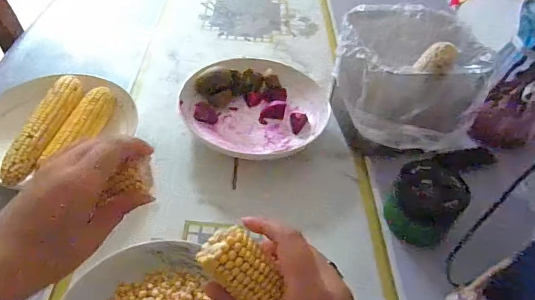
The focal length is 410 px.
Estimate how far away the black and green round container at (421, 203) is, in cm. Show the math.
Opposite edges: (447, 167), (404, 242)
True size ≈ 9.6 cm
Size in pixels = √((447 − 404)² + (242 − 167)²) = 86 px
Distance from the camera = focal length × true size ÷ size in pixels = 410 × 9.6 ÷ 86 = 45.8 cm
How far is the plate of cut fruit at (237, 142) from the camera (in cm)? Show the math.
Opposite edges: (179, 108), (330, 108)
True size ≈ 21.9 cm
Size in pixels = 330 − 179 = 151 px
Distance from the camera = focal length × true size ÷ size in pixels = 410 × 21.9 ÷ 151 = 59.5 cm
